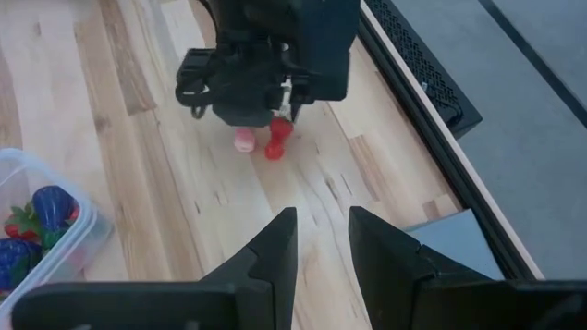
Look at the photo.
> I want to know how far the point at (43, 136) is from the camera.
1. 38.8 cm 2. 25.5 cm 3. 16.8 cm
1
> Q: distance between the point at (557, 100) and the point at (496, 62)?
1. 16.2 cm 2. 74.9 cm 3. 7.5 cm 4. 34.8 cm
4
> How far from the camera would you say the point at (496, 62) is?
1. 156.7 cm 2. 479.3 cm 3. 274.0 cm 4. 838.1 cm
1
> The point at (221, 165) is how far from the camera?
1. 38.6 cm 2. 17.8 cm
1
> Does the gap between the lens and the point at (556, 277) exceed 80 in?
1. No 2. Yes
1
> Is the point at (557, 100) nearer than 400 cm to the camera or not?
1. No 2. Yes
2
